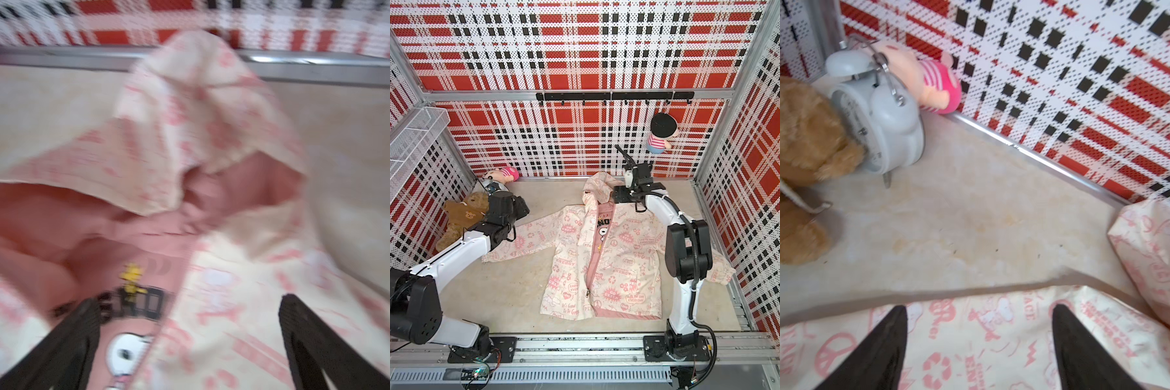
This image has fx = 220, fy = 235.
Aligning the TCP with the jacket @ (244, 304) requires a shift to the right.
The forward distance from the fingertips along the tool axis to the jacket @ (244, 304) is 2.7 inches.
